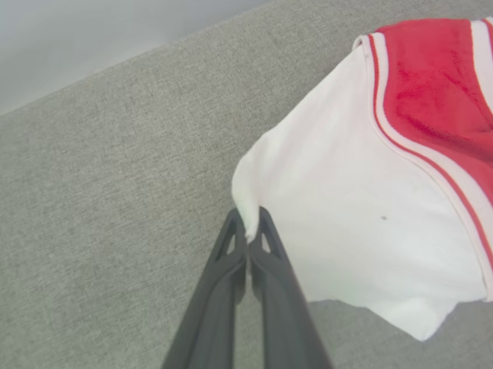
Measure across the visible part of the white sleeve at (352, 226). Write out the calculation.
Real size ≈ 13.7 cm
Opposite edges: (291, 111), (409, 333)
Size in the image = √((409 − 291)² + (333 − 111)²) = 251 px
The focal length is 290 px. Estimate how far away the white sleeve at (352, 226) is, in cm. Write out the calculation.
Depth = focal length × real size ÷ size in the image = 290 × 13.7 ÷ 251 = 15.8 cm
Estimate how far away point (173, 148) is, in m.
0.176
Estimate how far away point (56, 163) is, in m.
0.176
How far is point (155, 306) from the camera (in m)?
0.154
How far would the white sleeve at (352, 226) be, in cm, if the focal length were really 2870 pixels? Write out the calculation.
Depth = focal length × real size ÷ size in the image = 2870 × 13.7 ÷ 251 = 156.6 cm
